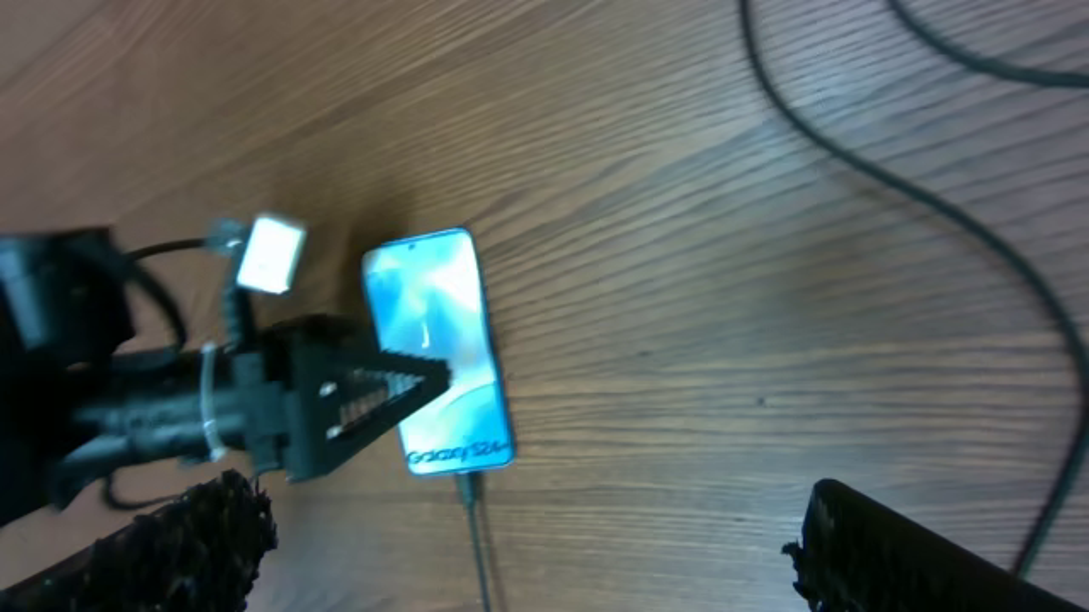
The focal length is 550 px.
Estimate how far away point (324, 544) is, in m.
0.473
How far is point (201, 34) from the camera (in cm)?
42.3
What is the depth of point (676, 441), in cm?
32.1
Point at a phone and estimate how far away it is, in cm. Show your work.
Pixel: (421, 271)
Opposite edges: (412, 238), (465, 470)
Span in pixels = √((465 - 412)² + (470 - 238)²) = 238 px
True span ≈ 16.1 cm
Depth = focal length × true span / span in pixels = 550 × 16.1 / 238 = 37.2 cm
